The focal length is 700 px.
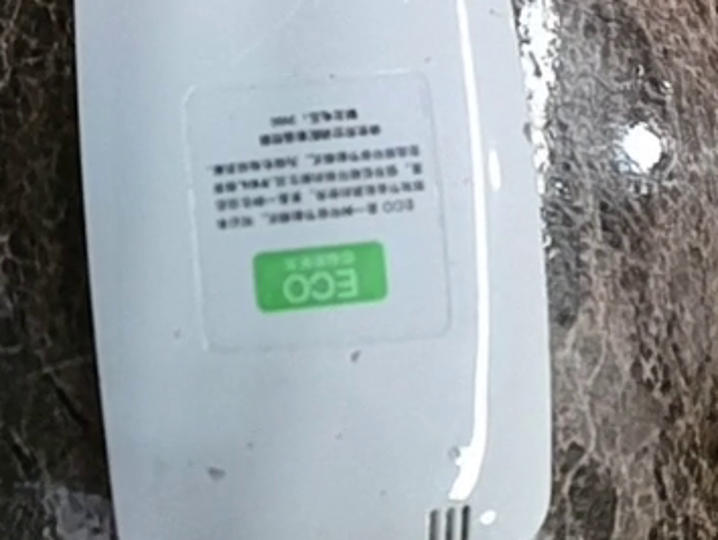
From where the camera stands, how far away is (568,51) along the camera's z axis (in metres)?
0.101

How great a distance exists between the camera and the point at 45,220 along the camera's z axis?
0.091 metres

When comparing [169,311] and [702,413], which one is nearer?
[169,311]

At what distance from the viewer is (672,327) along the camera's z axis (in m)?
0.103

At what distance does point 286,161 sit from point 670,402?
0.235ft

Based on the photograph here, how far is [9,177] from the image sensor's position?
9.0cm

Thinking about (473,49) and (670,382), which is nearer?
(473,49)

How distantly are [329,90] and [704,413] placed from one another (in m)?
0.079

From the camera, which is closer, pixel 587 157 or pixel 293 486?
pixel 293 486

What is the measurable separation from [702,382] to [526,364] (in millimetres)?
43

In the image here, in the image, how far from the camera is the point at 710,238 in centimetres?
10.4

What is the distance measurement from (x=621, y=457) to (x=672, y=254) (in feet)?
0.105

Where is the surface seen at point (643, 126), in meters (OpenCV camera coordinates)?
(0.045, -0.022, 0.102)

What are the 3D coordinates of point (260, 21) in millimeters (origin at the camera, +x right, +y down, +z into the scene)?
(-11, -29, 77)

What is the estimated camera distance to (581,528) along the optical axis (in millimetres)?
101

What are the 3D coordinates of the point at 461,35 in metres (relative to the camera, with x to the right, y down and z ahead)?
(0.013, -0.028, 0.080)

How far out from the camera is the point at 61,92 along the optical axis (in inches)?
3.59

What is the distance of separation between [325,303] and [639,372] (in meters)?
0.055

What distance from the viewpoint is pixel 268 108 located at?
7.7 cm

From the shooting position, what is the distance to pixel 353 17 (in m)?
0.079
